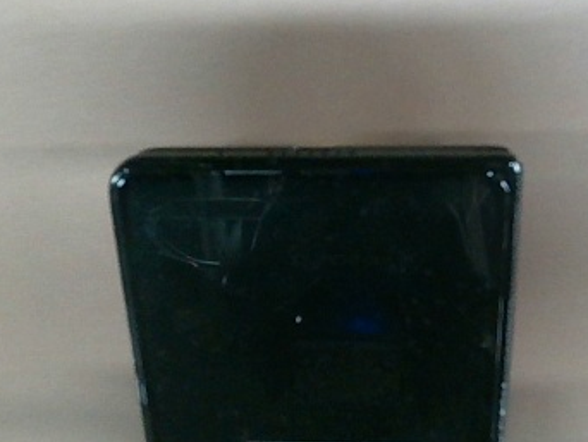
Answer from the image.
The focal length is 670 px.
**What is the distance between the camera and point <372, 306>? A rough figure will do.**
12 centimetres.

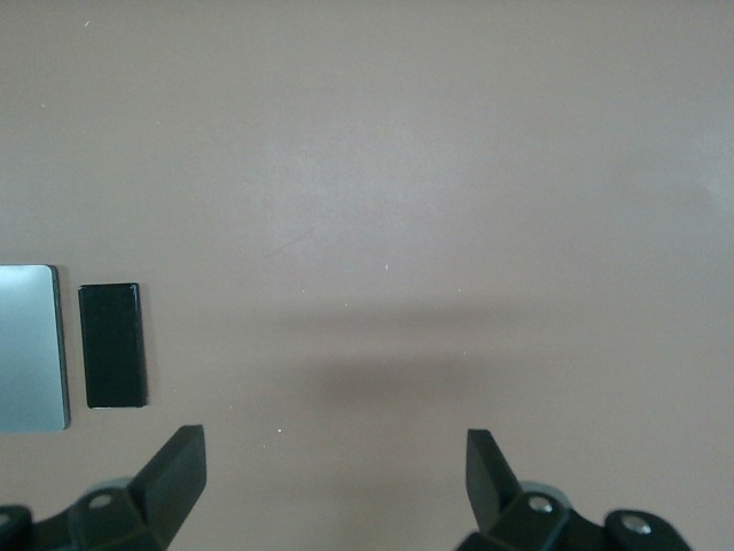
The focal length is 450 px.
**What is the distance between the camera and point <380, 164>? A rough figure will do.**
55 centimetres.

